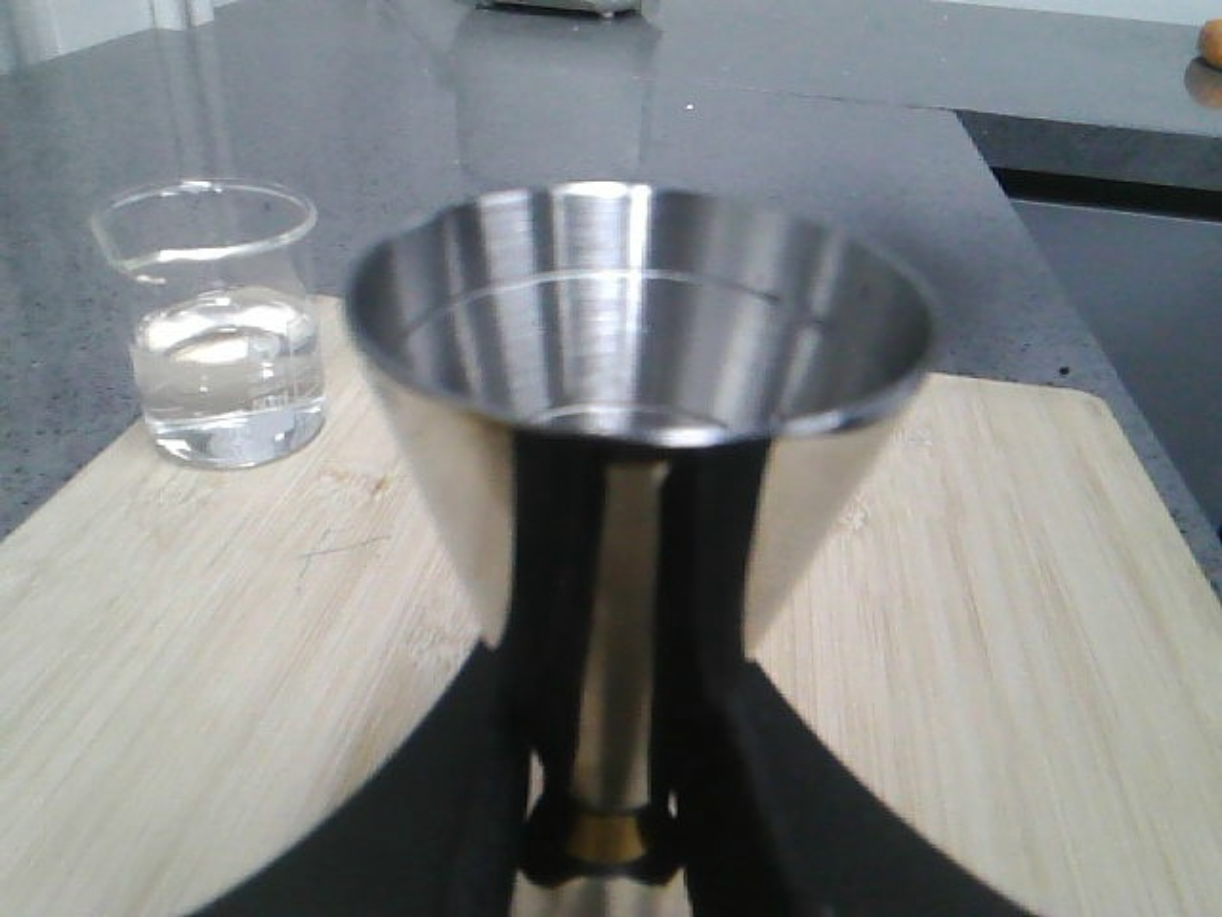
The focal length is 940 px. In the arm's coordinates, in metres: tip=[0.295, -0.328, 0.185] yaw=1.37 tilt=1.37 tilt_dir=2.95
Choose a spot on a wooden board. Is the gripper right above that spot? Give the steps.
Wooden board: at (999, 639)
Where the gripper would land: (608, 688)
Gap right in the image ~ 0.089 m
Gap up in the image ~ 0.071 m
Image right, in the arm's axes = (cos(yaw), sin(yaw)) = (cos(1.37), sin(1.37)) = (0.199, 0.980)
Image up, in the arm's axes = (-sin(yaw), cos(yaw)) = (-0.980, 0.199)
Move = gap right * image right + gap up * image up = 0.089 * (0.199, 0.980) + 0.071 * (-0.980, 0.199) = (-0.052, 0.101) m
Target = tip + move = (0.295, -0.328) + (-0.052, 0.101) = (0.243, -0.227) m
Distance to move = sqrt((-0.052)**2 + 0.101**2) = 0.114 m
Lined up (within 0.02 m)? 0.114 >= 0.02, so no
